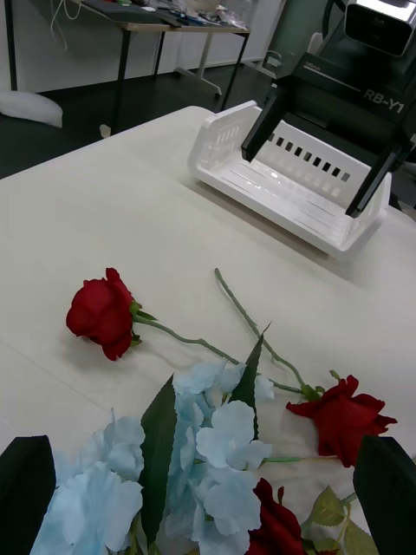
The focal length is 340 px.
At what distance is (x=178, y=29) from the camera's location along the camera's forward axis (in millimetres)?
1910

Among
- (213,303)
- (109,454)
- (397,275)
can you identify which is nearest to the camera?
(109,454)

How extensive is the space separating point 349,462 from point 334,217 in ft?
1.809

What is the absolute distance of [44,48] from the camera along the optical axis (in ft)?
6.863

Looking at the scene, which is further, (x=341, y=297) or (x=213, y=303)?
(x=341, y=297)

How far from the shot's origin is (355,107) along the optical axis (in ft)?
0.837

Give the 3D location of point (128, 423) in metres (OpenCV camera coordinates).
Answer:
(-0.061, 0.115, 0.265)

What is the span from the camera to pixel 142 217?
21.94 inches

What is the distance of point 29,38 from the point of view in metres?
1.982

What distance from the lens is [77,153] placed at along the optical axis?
0.630 m

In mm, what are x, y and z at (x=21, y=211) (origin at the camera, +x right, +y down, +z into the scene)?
(-264, -95, 481)

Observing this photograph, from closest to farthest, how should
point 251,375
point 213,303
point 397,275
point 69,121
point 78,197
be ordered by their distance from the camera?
point 251,375, point 213,303, point 78,197, point 397,275, point 69,121

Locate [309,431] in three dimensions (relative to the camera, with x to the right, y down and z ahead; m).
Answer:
(0.118, 0.175, 0.384)

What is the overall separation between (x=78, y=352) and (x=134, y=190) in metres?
0.337

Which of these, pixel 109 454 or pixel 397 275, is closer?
pixel 109 454

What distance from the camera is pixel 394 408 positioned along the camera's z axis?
0.445 meters

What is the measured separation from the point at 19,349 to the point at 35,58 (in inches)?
95.18

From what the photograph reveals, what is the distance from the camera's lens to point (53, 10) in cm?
191.8

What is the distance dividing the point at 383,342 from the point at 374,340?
0.62 inches

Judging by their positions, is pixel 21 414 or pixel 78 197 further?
pixel 78 197

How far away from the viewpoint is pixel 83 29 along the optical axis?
7.372ft

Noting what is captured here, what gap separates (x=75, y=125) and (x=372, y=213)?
2.099 m

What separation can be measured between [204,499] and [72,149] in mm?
2087
